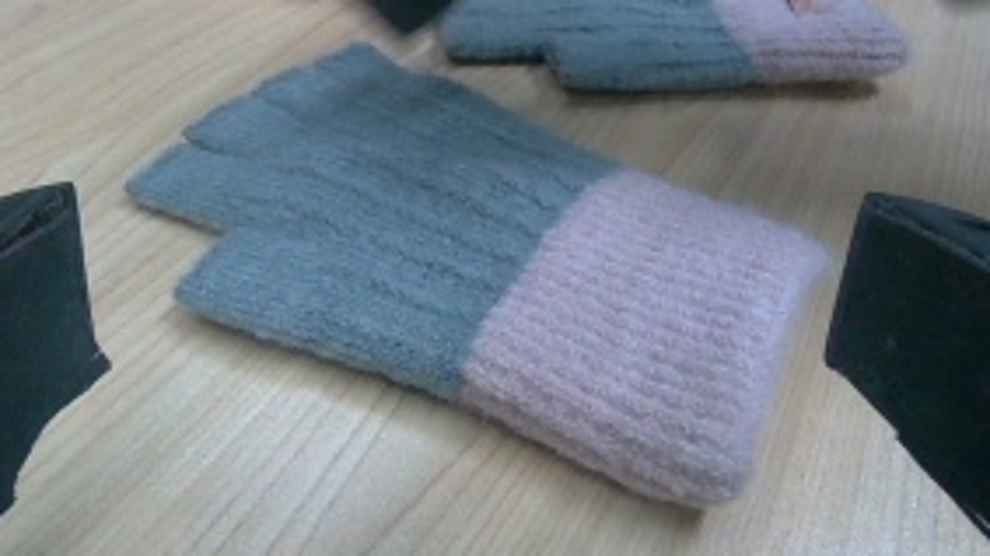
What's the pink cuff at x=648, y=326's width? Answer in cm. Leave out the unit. 5
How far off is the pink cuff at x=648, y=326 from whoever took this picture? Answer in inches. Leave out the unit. 6
